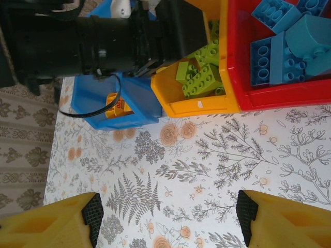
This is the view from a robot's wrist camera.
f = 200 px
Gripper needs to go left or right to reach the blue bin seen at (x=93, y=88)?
Relative to the end effector, the blue bin seen at (x=93, y=88) falls on the left.

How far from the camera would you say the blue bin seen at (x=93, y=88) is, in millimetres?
The range from the camera to the blue bin seen at (x=93, y=88) is 418 mm.

